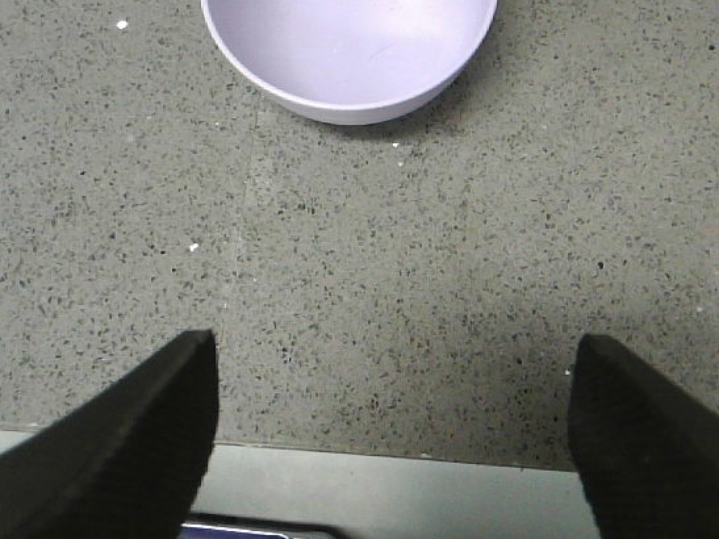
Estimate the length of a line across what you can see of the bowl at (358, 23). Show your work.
True size ≈ 12.3 cm
Edge pixels: (207, 23), (490, 23)
Size in the image = 490 − 207 = 283 px
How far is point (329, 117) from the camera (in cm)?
28.4
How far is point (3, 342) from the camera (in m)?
0.298
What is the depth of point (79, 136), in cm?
33.1
